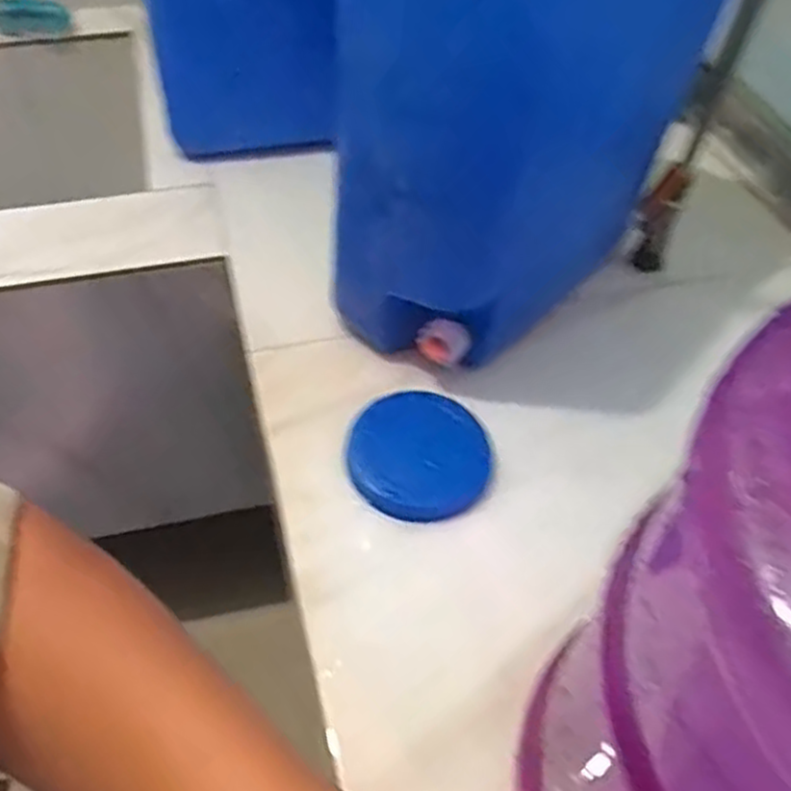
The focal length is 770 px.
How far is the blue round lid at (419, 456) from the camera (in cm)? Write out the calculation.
Endpoints: (344, 456), (494, 456)
True span ~ 12.6 cm
Apparent span = 494 - 344 = 150 px
Distance = focal length * true span / apparent span = 770 * 12.6 / 150 = 64.7 cm
